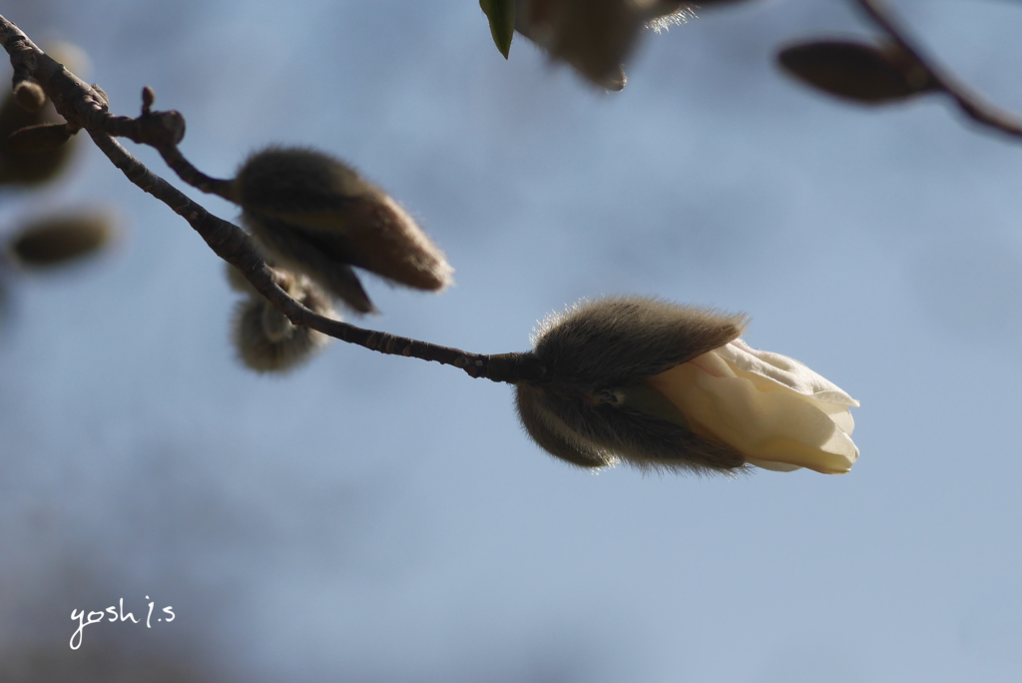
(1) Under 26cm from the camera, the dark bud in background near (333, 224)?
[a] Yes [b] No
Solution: a
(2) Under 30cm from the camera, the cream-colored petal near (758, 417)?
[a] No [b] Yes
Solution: b
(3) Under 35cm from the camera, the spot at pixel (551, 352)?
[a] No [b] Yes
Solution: b
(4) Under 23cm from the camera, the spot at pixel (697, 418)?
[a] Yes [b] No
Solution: a
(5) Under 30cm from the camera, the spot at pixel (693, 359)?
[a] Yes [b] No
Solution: a
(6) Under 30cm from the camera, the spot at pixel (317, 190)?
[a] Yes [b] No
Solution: a
